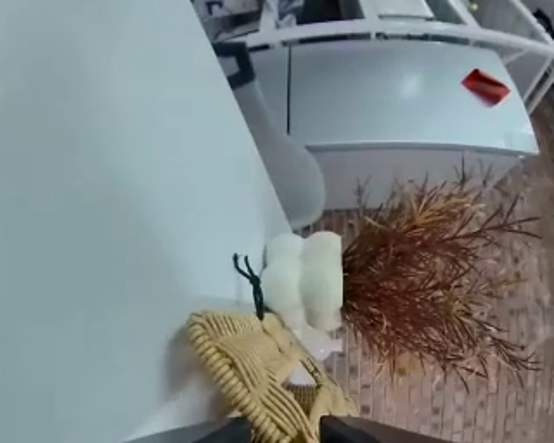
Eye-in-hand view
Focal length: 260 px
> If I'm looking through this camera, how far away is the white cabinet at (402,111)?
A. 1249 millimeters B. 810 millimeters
B
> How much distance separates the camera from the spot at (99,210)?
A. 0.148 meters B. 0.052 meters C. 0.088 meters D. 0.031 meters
C
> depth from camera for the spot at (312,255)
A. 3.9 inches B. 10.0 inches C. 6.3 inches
B
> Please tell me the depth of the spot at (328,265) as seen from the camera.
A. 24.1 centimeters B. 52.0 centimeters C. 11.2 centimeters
A
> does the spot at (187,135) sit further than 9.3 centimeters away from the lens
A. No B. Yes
B
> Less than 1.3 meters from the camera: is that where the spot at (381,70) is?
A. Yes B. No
A
